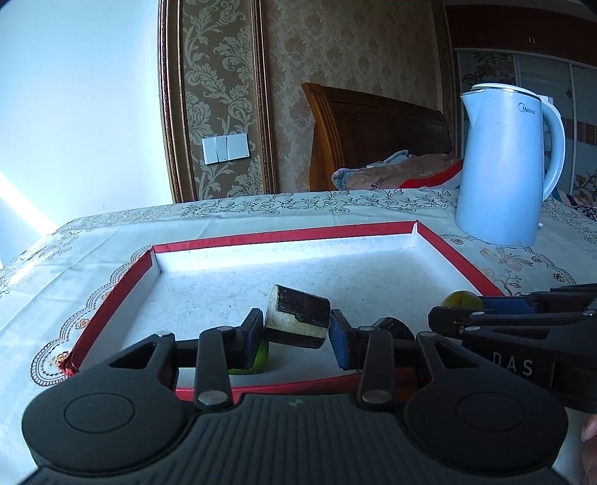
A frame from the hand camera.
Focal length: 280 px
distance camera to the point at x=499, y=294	7 in.
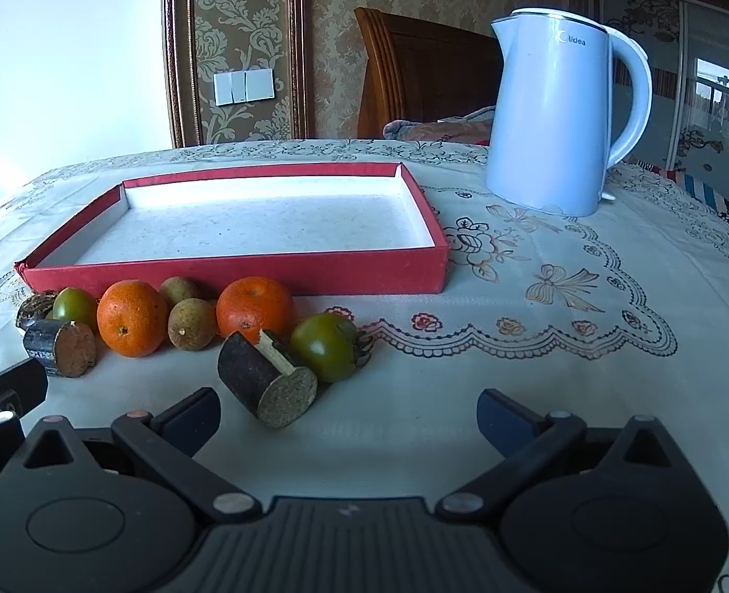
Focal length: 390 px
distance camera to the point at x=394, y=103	46 in.
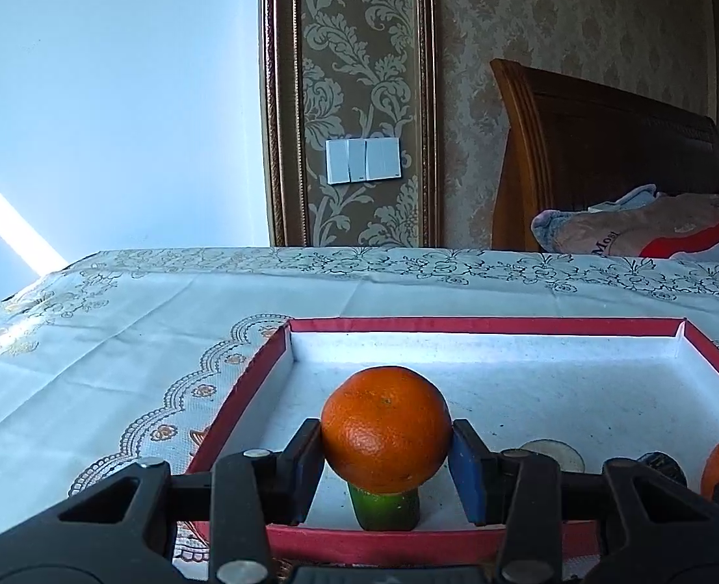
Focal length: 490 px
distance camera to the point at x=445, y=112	45 in.
